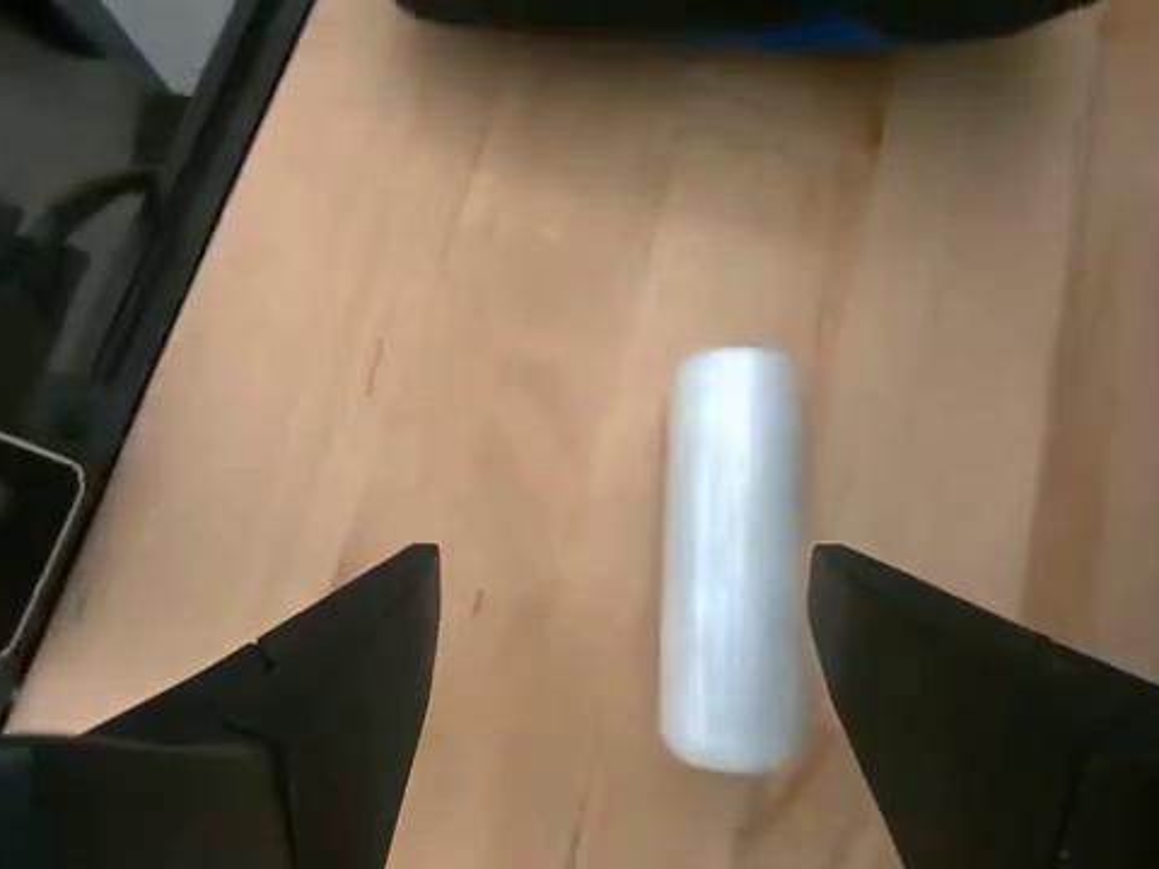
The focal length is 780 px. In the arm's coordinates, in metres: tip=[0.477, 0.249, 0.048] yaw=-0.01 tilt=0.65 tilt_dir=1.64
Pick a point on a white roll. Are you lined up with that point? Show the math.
White roll: pixel (732, 553)
Going straight down, the gripper lands at: (632, 600)
Offset right in the picture ~ 0.018 m
Offset up in the picture ~ 0.007 m
Picture right, in the arm's axes = (cos(yaw), sin(yaw)) = (cos(-0.01), sin(-0.01)) = (1.000, -0.010)
Picture up, in the arm's axes = (-sin(yaw), cos(yaw)) = (0.010, 1.000)
Move = offset right * picture right + offset up * picture up = 0.018 * (1.000, -0.010) + 0.007 * (0.010, 1.000) = (0.018, 0.007) m
Goal = tip + move = (0.477, 0.249) + (0.018, 0.007) = (0.495, 0.256) m
Distance to move = sqrt(0.018**2 + 0.007**2) = 0.019 m
Lined up (within 0.02 m)? 0.019 < 0.02, so yes
